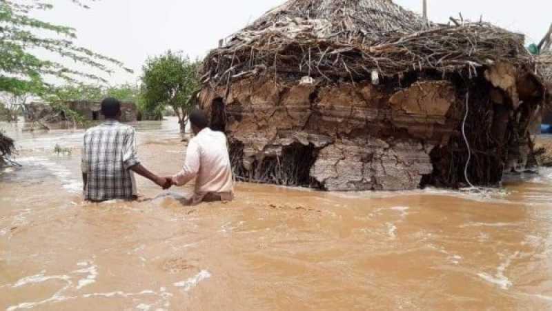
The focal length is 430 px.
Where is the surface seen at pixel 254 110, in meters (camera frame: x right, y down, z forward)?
(-0.36, -0.74, 7.09)

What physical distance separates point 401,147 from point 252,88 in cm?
251

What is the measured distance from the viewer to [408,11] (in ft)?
26.7

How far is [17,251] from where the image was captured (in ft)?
11.2

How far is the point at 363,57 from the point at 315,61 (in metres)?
0.72

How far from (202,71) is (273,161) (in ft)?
8.14

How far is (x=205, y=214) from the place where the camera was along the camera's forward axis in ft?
14.6

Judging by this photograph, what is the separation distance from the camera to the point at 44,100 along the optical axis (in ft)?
26.9

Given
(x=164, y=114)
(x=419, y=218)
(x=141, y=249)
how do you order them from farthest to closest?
(x=164, y=114), (x=419, y=218), (x=141, y=249)

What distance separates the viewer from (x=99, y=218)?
14.0 ft

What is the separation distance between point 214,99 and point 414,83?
344 centimetres

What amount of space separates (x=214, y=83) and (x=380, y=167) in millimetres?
3209

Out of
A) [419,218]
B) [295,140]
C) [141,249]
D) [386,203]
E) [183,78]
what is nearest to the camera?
[141,249]

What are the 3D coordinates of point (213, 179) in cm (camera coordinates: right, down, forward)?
(-70, 27, 482)

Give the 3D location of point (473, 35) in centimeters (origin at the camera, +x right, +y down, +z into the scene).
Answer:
(288, -175, 630)

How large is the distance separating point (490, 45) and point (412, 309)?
526 cm

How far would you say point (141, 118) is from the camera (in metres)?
40.0

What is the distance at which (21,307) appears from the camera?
245cm

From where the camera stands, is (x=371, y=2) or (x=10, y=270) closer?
(x=10, y=270)

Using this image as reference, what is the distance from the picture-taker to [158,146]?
595 inches

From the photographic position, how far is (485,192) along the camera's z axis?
6477 mm

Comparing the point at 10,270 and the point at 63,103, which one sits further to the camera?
the point at 63,103

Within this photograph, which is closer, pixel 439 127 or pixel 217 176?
pixel 217 176
